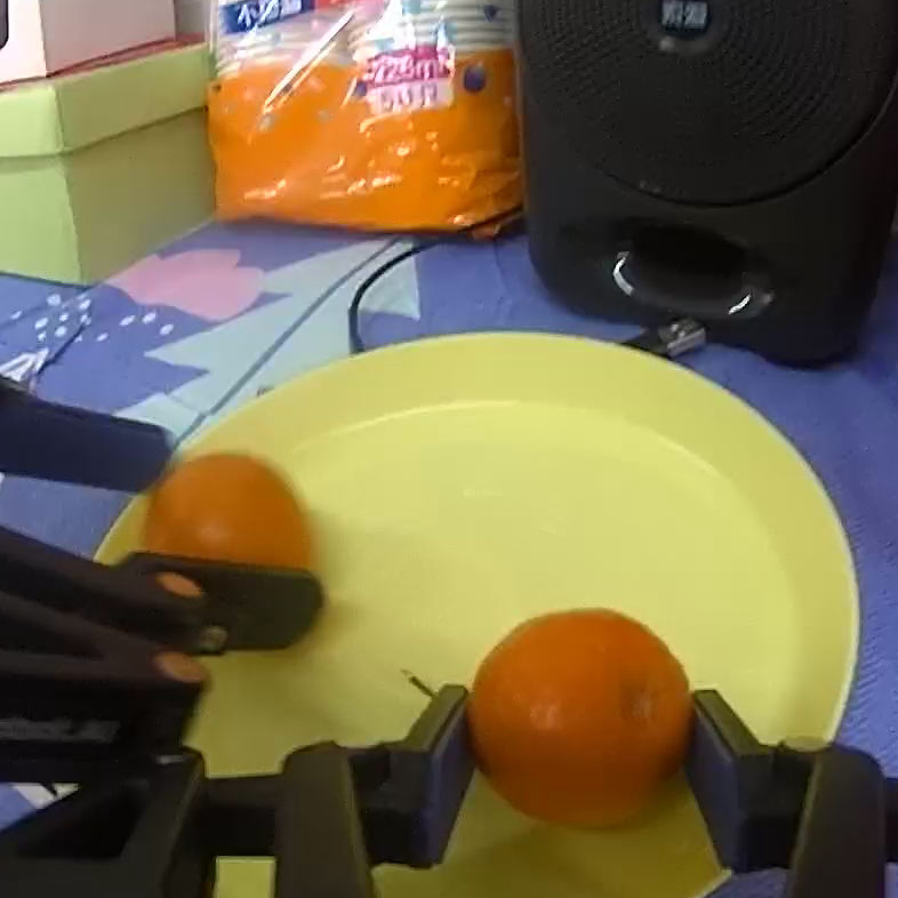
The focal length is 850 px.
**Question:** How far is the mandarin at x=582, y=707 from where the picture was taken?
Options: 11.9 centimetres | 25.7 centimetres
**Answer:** 11.9 centimetres

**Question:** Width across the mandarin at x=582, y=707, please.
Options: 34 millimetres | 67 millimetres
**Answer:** 34 millimetres

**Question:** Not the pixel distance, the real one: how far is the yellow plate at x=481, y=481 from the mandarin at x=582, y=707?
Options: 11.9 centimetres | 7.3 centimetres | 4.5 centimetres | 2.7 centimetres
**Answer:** 11.9 centimetres

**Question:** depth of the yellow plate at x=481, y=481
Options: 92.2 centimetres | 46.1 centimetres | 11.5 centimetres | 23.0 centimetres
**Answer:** 23.0 centimetres

